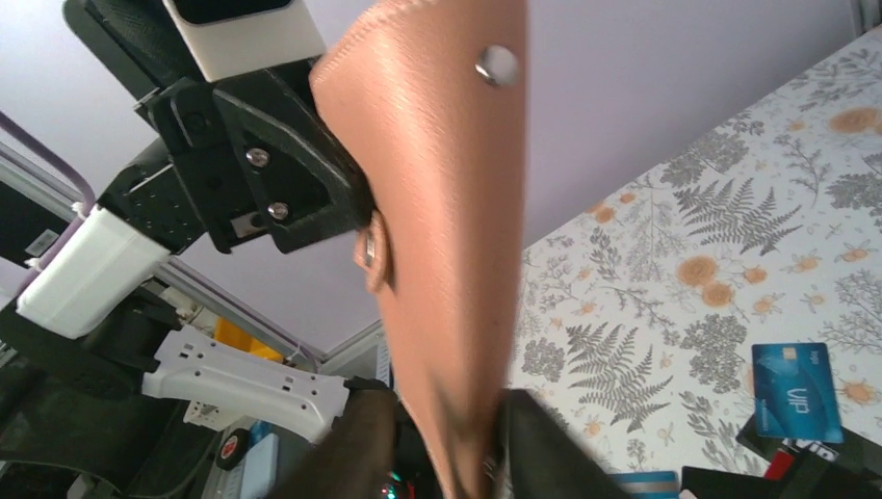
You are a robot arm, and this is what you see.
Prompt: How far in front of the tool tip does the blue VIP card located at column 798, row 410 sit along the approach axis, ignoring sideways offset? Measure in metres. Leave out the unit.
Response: 0.207

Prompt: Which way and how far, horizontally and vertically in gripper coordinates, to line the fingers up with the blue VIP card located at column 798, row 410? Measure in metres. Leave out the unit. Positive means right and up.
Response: 0.282, -0.198

